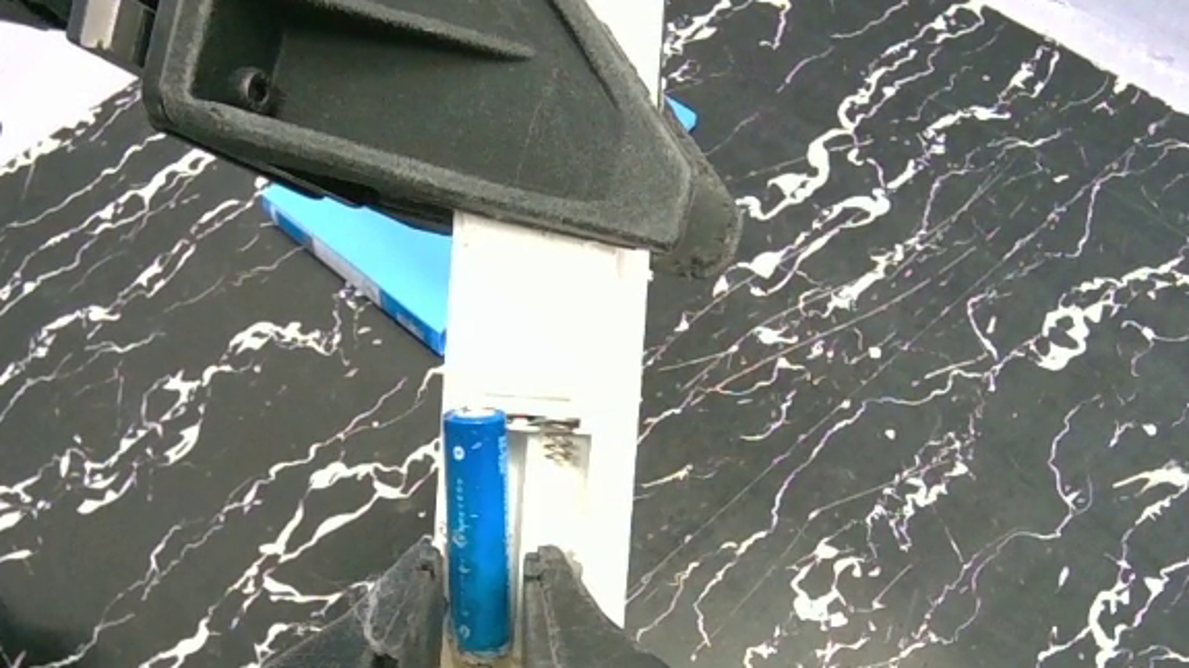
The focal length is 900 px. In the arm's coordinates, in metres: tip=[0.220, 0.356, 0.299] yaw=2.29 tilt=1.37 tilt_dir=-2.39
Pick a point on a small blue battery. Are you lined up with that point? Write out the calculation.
Small blue battery: pixel (476, 530)
Going straight down, the gripper lands at: (477, 568)
Gap right in the image ≈ 0.001 m
Gap up in the image ≈ 0.002 m
Image right, in the arm's axes = (cos(yaw), sin(yaw)) = (cos(2.29), sin(2.29)) = (-0.659, 0.752)
Image up, in the arm's axes = (-sin(yaw), cos(yaw)) = (-0.752, -0.659)
Move = gap right × image right + gap up × image up = 0.001 × (-0.659, 0.752) + 0.002 × (-0.752, -0.659) = (-0.002, -0.001) m
New position = tip + move = (0.220, 0.356) + (-0.002, -0.001) = (0.218, 0.355) m
Distance to move = √((-0.002)² + (-0.001)²) = 0.002 m
Lined up (within 0.02 m)? 0.002 < 0.02, so yes
